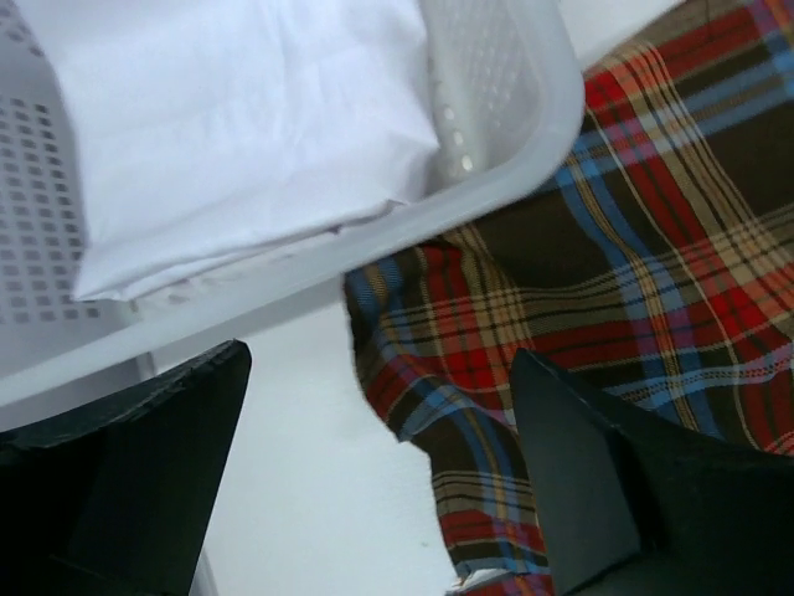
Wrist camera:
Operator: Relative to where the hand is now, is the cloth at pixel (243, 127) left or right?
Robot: From what I can see, left.
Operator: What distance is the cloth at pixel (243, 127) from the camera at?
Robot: It's roughly 10.7 inches from the lens.
